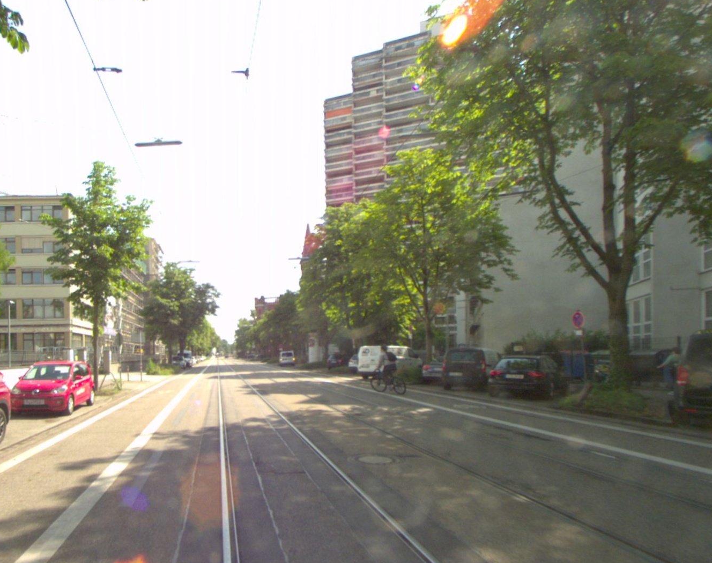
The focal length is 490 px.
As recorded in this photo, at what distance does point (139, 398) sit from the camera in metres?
17.1

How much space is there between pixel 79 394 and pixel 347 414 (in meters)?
7.58

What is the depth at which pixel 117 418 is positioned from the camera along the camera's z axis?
11.7 meters

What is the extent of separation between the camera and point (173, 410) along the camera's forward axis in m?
13.1

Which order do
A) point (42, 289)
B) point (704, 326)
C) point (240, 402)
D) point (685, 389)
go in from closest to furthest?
point (685, 389), point (240, 402), point (704, 326), point (42, 289)

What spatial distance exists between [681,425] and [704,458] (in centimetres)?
250

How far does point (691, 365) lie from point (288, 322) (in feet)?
201

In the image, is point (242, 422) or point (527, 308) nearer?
point (242, 422)

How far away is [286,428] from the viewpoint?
10.4 metres

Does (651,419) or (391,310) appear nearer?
(651,419)

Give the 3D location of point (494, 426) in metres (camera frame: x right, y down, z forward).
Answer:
(2.89, 3.22, 11.55)

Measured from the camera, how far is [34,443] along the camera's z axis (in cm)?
823

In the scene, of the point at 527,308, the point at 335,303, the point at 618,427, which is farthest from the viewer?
the point at 335,303

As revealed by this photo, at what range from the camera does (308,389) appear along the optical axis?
21026 millimetres

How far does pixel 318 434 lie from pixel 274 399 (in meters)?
7.09

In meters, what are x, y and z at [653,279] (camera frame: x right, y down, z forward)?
(13.74, 0.20, 28.67)

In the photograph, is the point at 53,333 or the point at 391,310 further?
the point at 53,333

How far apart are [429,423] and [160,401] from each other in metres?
9.63

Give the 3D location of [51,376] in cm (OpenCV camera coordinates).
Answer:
(-916, 270, 1279)

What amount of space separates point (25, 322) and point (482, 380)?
54.0m

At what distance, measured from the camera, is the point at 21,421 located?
35.4 feet

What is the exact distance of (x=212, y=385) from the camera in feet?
76.9

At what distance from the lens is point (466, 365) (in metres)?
20.0
